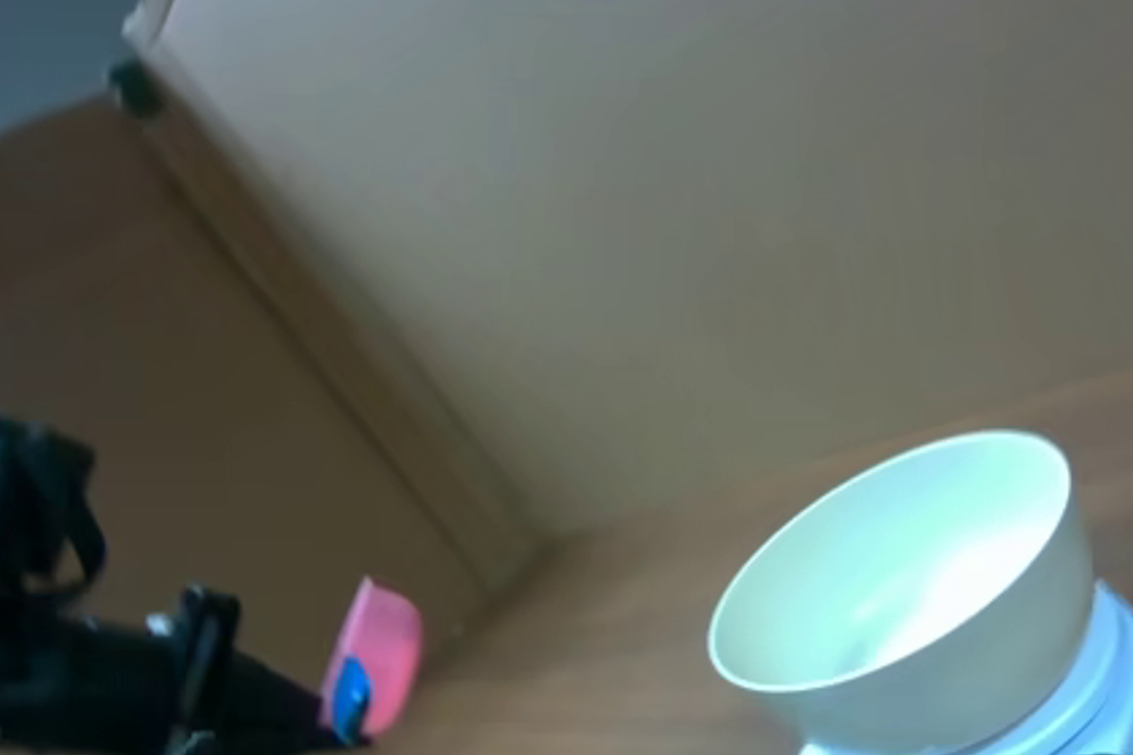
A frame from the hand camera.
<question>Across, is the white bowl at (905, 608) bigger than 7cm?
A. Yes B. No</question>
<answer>A</answer>
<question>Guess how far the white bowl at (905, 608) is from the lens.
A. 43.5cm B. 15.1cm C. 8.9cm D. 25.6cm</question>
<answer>A</answer>
